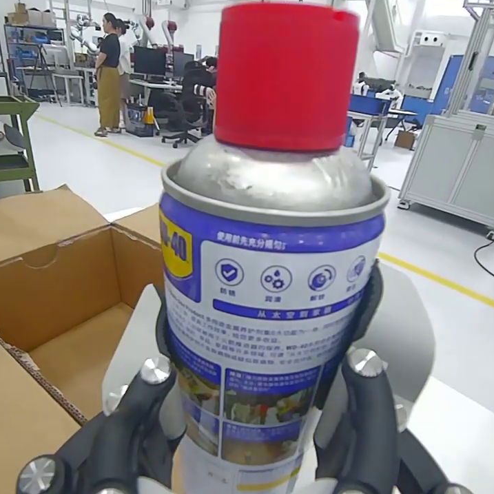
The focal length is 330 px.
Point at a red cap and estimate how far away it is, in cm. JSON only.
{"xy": [286, 62], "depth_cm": 6.9}
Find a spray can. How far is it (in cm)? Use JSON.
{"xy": [271, 218], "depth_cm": 7.0}
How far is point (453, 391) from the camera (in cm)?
50.5
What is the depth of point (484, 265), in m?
2.392
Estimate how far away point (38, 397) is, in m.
0.258
